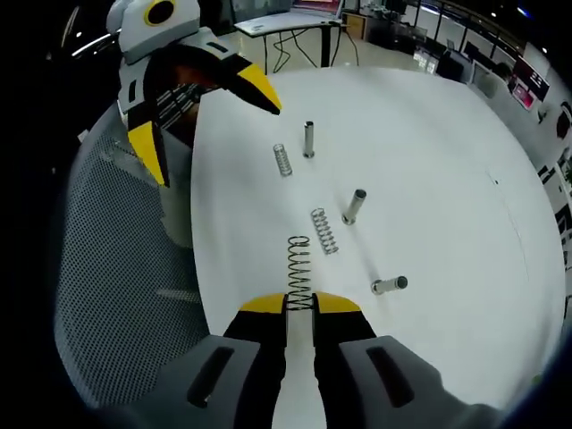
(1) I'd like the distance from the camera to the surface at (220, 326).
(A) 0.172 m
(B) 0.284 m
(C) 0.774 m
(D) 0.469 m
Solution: (A) 0.172 m
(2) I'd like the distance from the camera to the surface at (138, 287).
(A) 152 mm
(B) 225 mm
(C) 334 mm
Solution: (A) 152 mm
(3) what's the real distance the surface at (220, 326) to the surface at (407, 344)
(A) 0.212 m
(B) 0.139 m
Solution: (A) 0.212 m
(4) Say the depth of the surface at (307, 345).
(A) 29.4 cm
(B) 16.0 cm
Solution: (B) 16.0 cm
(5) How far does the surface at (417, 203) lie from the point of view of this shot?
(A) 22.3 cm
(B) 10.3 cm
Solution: (A) 22.3 cm
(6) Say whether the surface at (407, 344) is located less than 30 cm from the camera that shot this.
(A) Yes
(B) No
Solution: (A) Yes
